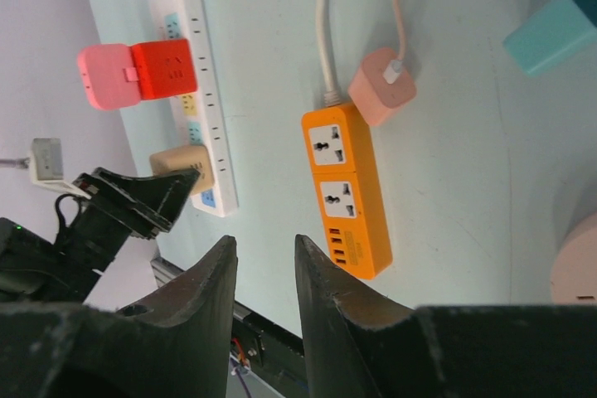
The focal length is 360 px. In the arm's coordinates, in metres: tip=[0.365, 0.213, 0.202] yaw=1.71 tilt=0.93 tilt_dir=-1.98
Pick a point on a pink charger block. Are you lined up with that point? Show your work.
Pink charger block: pixel (106, 62)
Spot straight below the gripper: (457, 150)
Offset right in the image ≈ -0.309 m
Offset up in the image ≈ 0.049 m
Image right, in the arm's axes = (cos(yaw), sin(yaw)) = (cos(1.71), sin(1.71)) = (-0.139, 0.990)
Image up, in the arm's axes = (-sin(yaw), cos(yaw)) = (-0.990, -0.139)
Move = offset right × image right + offset up × image up = -0.309 × (-0.139, 0.990) + 0.049 × (-0.990, -0.139) = (-0.006, -0.313) m
Target = tip + move = (0.365, 0.213) + (-0.006, -0.313) = (0.359, -0.100) m
Distance to move = √((-0.006)² + (-0.313)²) = 0.313 m
Lined up (within 0.02 m)? 0.313 ≥ 0.02, so no
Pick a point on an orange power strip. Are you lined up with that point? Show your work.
Orange power strip: pixel (335, 128)
Spot straight below the gripper: (457, 150)
Offset right in the image ≈ -0.087 m
Offset up in the image ≈ 0.005 m
Image right, in the arm's axes = (cos(yaw), sin(yaw)) = (cos(1.71), sin(1.71)) = (-0.139, 0.990)
Image up, in the arm's axes = (-sin(yaw), cos(yaw)) = (-0.990, -0.139)
Move = offset right × image right + offset up × image up = -0.087 × (-0.139, 0.990) + 0.005 × (-0.990, -0.139) = (0.007, -0.087) m
Target = tip + move = (0.365, 0.213) + (0.007, -0.087) = (0.372, 0.126) m
Distance to move = √(0.007² + (-0.087)²) = 0.087 m
Lined up (within 0.02 m)? 0.087 ≥ 0.02, so no
